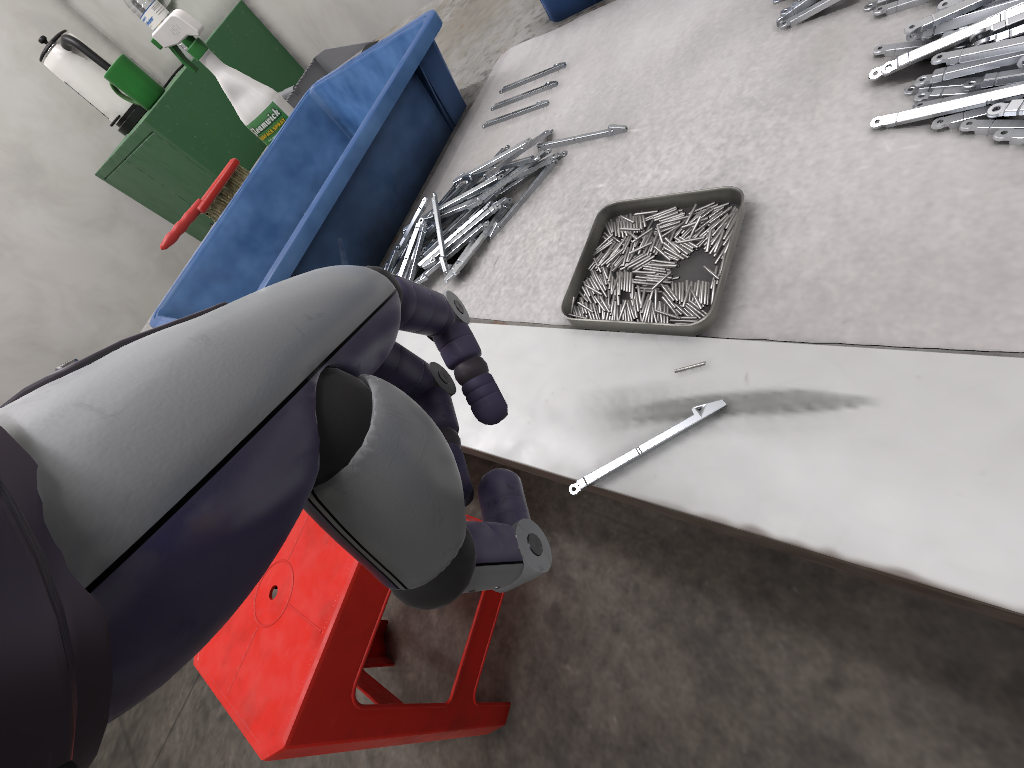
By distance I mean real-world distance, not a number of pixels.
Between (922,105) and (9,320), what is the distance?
216.2 centimetres

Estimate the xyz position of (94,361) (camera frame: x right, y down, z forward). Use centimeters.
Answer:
(-6.3, -0.3, 6.1)

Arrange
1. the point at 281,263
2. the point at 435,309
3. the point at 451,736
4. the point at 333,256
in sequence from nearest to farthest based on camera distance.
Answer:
the point at 435,309 → the point at 281,263 → the point at 333,256 → the point at 451,736

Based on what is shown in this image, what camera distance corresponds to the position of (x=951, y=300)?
0.18 m

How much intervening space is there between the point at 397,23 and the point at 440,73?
744 millimetres

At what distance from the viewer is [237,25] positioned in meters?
1.09

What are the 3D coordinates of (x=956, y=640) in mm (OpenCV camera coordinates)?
(638, 368, 582)

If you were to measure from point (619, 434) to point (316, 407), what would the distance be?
0.625ft

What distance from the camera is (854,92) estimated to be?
0.26 meters

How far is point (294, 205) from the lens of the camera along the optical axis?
65.0 cm

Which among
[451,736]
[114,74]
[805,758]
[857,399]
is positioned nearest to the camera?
[857,399]

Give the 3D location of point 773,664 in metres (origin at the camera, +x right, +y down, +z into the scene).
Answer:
(0.432, 0.463, 0.669)

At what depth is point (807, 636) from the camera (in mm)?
662

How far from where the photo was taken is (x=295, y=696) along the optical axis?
1.746 feet

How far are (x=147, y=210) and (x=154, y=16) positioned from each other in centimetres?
75.0

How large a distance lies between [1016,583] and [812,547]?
5.6 centimetres

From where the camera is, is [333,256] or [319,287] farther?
[333,256]

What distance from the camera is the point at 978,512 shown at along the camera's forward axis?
15.1 cm

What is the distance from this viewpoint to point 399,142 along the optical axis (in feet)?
1.56

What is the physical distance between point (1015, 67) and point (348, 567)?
0.75 metres

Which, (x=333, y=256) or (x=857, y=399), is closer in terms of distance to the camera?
(x=857, y=399)

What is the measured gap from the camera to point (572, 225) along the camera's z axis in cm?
33.9

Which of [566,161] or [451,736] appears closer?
[566,161]
